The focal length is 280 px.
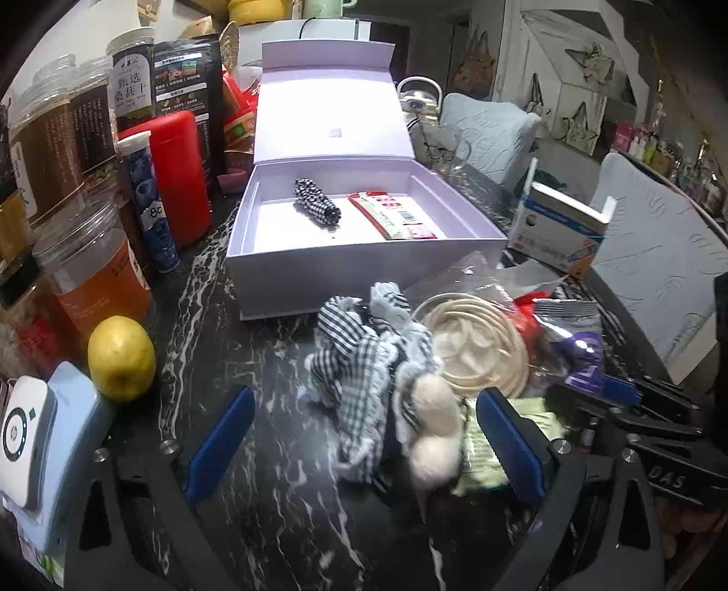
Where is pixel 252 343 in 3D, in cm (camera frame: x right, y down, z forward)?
(-7.9, 2.6, 18.9)

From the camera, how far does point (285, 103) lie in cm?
32.3

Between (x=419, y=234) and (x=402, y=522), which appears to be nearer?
(x=402, y=522)

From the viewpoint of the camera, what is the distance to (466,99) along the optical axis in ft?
2.209

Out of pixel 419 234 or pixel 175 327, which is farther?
pixel 419 234

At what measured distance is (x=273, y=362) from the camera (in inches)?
7.10

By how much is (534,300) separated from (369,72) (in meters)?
0.459

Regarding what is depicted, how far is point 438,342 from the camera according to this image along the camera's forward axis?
174 mm

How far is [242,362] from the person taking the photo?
0.178 metres

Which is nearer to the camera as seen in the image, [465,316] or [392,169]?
[465,316]

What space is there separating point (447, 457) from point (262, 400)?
11.6 cm

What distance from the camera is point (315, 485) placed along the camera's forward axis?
4.97 inches

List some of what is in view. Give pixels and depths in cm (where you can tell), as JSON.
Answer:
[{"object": "checked scrunchie", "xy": [315, 207], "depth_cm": 29.9}, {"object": "lemon", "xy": [121, 358]}, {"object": "open lavender box", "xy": [364, 268], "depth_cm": 19.6}, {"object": "blue tube", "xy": [150, 204], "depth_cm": 18.9}, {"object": "red packet", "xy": [391, 216], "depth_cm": 31.1}, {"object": "red canister", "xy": [178, 172], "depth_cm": 21.4}]

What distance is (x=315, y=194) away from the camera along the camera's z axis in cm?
31.4

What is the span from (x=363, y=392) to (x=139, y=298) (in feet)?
0.631

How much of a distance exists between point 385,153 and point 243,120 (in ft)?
0.702

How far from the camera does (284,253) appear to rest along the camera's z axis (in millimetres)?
173

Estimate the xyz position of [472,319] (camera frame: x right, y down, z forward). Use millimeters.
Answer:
(68, 7, 163)
